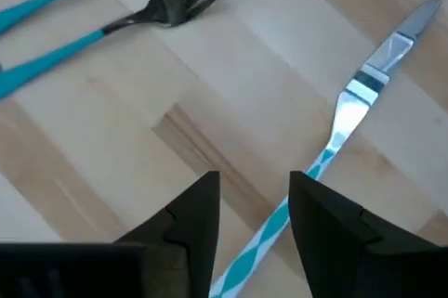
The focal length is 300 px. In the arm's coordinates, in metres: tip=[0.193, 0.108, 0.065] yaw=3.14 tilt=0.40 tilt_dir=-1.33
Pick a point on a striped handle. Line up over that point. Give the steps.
Striped handle: pixel (362, 89)
Where the gripper would land: (258, 166)
Gap right in the picture ≈ 0.062 m
Gap up in the picture ≈ 0.046 m
Picture right, in the arm's axes = (cos(yaw), sin(yaw)) = (cos(3.14), sin(3.14)) = (-1.000, 0.002)
Picture up, in the arm's axes = (-sin(yaw), cos(yaw)) = (-0.002, -1.000)
Move = gap right × picture right + gap up × picture up = 0.062 × (-1.000, 0.002) + 0.046 × (-0.002, -1.000) = (-0.062, -0.046) m
Goal = tip + move = (0.193, 0.108) + (-0.062, -0.046) = (0.131, 0.062) m
Distance to move = √((-0.062)² + (-0.046)²) = 0.077 m
Lined up before moving (within 0.02 m)? 0.077 ≥ 0.02, so no
